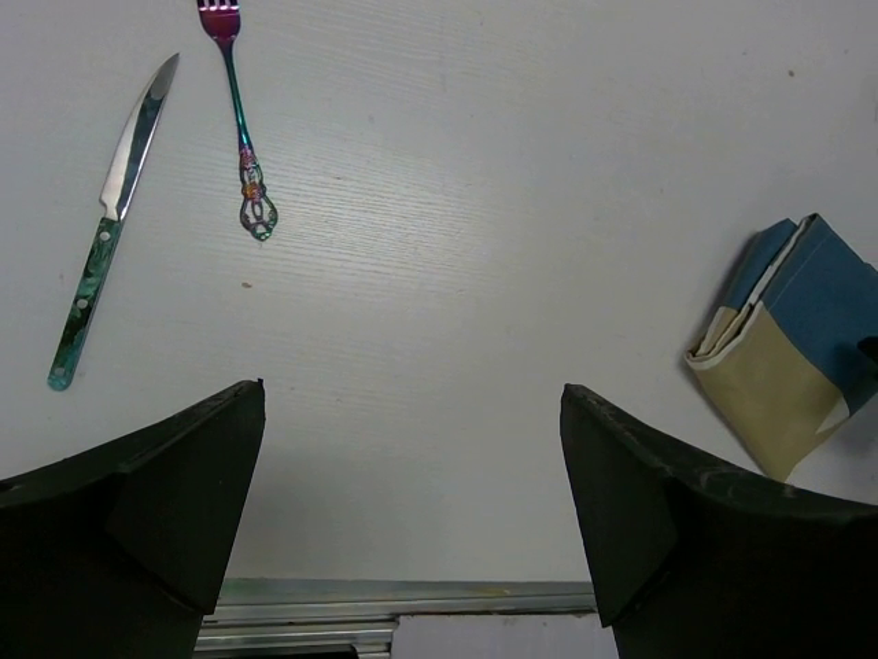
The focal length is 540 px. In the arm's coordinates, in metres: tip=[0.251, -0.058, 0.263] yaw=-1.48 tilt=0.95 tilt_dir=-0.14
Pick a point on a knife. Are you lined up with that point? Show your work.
Knife: pixel (107, 227)
Spot straight below the gripper: (319, 365)
Error right in the picture ≈ -0.139 m
Error up in the picture ≈ 0.092 m
Picture right, in the arm's axes = (cos(yaw), sin(yaw)) = (cos(-1.48), sin(-1.48)) = (0.091, -0.996)
Picture up, in the arm's axes = (-sin(yaw), cos(yaw)) = (0.996, 0.091)
Move = error right * picture right + error up * picture up = -0.139 * (0.091, -0.996) + 0.092 * (0.996, 0.091) = (0.079, 0.147) m
Target = tip + move = (0.251, -0.058) + (0.079, 0.147) = (0.330, 0.089) m
Length of the move = sqrt(0.079^2 + 0.147^2) = 0.167 m
Lined up (within 0.02 m)? 0.167 >= 0.02, so no
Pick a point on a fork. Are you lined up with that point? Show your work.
Fork: pixel (244, 137)
Spot straight below the gripper: (319, 365)
Error right in the picture ≈ -0.054 m
Error up in the picture ≈ 0.160 m
Picture right, in the arm's axes = (cos(yaw), sin(yaw)) = (cos(-1.48), sin(-1.48)) = (0.091, -0.996)
Picture up, in the arm's axes = (-sin(yaw), cos(yaw)) = (0.996, 0.091)
Move = error right * picture right + error up * picture up = -0.054 * (0.091, -0.996) + 0.160 * (0.996, 0.091) = (0.154, 0.068) m
Target = tip + move = (0.251, -0.058) + (0.154, 0.068) = (0.405, 0.010) m
Length of the move = sqrt(0.154^2 + 0.068^2) = 0.168 m
Lined up (within 0.02 m)? 0.168 >= 0.02, so no
